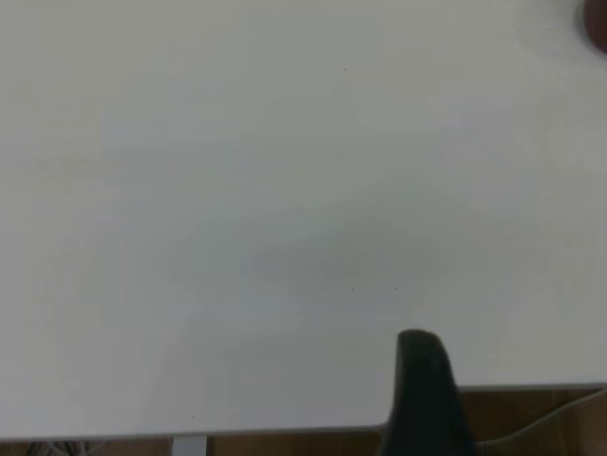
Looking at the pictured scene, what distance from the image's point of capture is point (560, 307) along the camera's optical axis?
1.595ft

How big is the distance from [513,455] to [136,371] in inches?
43.09

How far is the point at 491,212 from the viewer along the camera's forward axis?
1.700 ft

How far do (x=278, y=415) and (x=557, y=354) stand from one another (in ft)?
0.668

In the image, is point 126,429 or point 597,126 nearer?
point 126,429

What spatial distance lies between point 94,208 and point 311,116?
0.192 m

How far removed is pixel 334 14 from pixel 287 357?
0.315 meters

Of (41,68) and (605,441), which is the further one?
(605,441)

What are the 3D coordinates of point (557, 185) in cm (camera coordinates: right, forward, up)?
(20.2, 52.5, 3.4)

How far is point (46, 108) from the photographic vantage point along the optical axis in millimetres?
571

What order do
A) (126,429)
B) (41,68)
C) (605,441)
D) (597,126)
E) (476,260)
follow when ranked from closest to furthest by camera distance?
(126,429), (476,260), (597,126), (41,68), (605,441)

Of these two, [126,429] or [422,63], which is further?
[422,63]

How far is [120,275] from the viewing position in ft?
1.670

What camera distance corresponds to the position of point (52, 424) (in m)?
0.468

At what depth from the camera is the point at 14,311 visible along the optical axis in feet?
1.643

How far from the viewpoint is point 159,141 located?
0.554m

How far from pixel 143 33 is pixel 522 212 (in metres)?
0.364

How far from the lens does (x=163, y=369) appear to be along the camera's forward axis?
47.9 centimetres

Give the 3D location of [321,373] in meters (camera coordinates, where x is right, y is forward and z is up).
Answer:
(0.013, 0.474, -0.105)

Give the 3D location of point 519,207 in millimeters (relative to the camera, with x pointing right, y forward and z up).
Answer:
(170, 519, 16)

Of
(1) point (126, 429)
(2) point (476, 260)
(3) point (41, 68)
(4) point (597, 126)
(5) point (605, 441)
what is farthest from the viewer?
(5) point (605, 441)

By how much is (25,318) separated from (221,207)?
0.545 ft

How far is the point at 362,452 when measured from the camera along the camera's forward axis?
50.03 inches
